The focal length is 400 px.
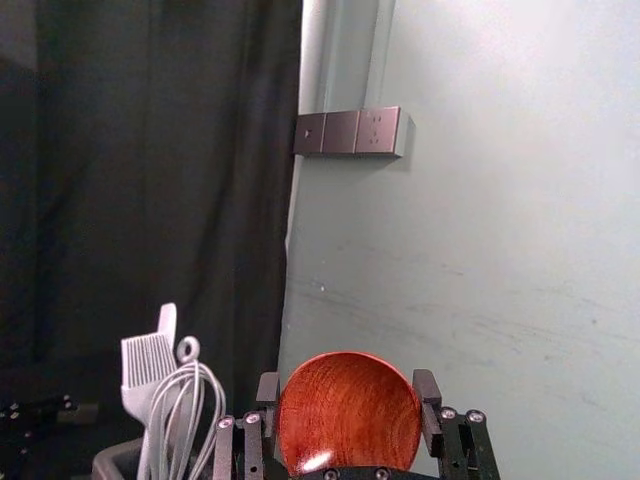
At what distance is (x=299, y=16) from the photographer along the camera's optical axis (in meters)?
0.855

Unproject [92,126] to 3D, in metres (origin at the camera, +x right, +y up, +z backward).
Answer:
(-0.402, 0.203, -0.692)

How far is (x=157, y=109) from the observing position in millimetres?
752

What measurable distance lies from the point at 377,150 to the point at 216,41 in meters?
0.392

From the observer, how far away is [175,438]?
0.851ft

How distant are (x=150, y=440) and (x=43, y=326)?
603 millimetres

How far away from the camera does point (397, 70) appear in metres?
0.755

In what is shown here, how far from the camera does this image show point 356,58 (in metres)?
0.808

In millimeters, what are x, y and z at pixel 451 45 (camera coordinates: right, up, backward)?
(232, 344, -687)

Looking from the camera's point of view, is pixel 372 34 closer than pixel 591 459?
No

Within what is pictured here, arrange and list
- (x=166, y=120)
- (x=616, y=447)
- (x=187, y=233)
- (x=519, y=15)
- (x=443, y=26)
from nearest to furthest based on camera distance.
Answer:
(x=616, y=447)
(x=519, y=15)
(x=443, y=26)
(x=166, y=120)
(x=187, y=233)

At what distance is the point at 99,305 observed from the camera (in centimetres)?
76.6

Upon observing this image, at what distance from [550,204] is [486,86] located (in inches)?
8.74

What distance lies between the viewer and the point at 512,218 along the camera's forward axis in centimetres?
62.8

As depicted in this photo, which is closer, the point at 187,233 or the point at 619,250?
the point at 619,250

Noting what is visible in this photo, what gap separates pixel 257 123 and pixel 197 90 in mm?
139

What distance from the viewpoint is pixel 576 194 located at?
1.877ft

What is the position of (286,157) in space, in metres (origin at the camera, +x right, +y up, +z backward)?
(-0.074, 0.190, -0.896)

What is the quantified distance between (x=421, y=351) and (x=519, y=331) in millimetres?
177

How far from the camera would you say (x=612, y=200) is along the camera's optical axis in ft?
1.786

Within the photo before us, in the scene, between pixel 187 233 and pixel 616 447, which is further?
pixel 187 233

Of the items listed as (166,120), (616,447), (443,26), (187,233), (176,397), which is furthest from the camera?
(187,233)

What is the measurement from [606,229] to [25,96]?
89.7cm
